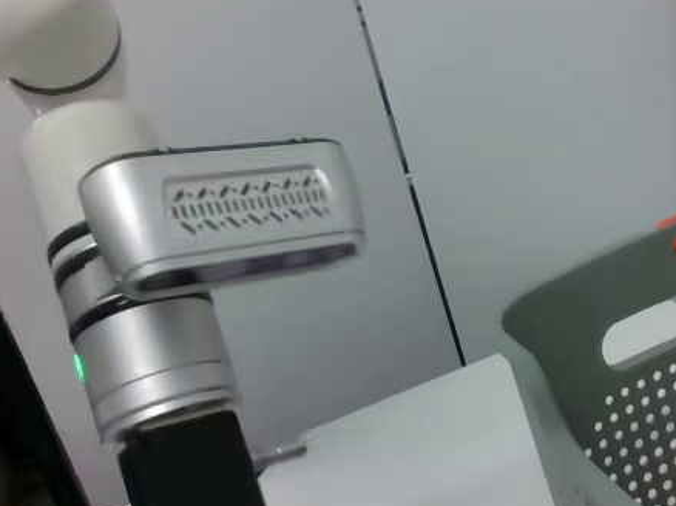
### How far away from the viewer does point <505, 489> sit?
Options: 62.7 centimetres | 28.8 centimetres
62.7 centimetres

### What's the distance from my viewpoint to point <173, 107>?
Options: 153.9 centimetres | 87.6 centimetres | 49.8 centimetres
87.6 centimetres

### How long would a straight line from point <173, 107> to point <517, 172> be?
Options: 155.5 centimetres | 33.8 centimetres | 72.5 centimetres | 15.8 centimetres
33.8 centimetres

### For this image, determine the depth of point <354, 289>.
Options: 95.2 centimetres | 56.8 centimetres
95.2 centimetres

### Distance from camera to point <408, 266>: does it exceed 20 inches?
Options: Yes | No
Yes

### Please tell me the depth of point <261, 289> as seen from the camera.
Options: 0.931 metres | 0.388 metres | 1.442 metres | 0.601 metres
0.931 metres

